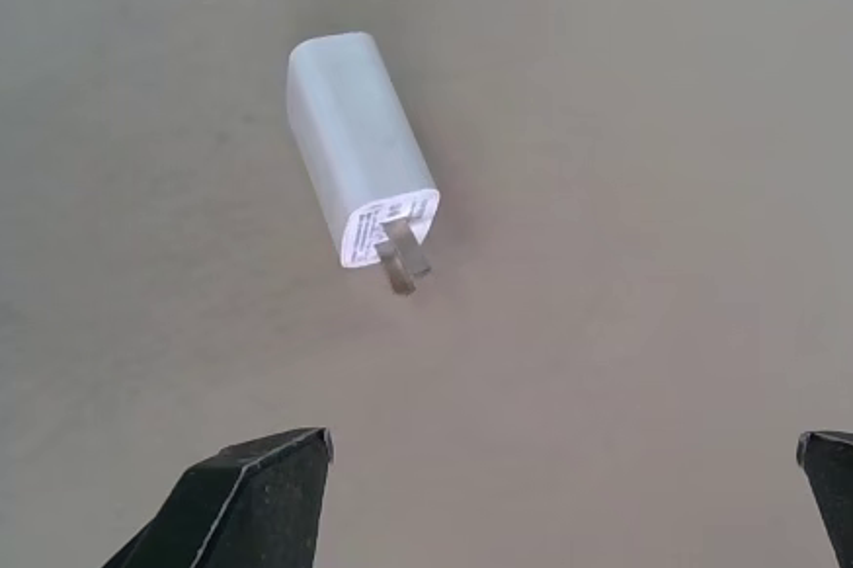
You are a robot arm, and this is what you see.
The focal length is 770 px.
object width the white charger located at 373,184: 3 centimetres
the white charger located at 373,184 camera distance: 19 centimetres
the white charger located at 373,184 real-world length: 7 centimetres
